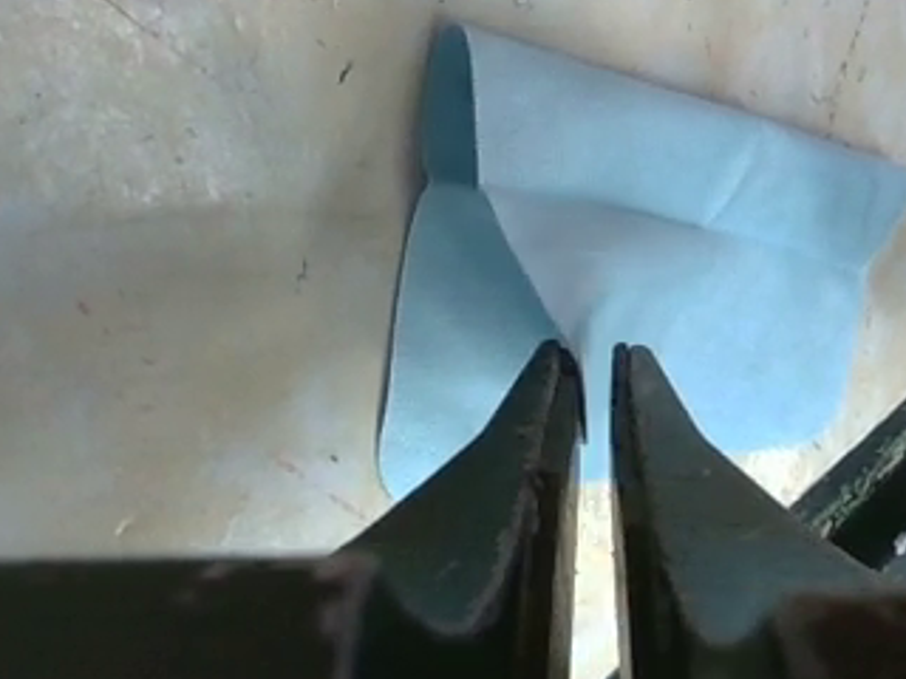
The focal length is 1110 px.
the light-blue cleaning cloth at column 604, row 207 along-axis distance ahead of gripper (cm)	4
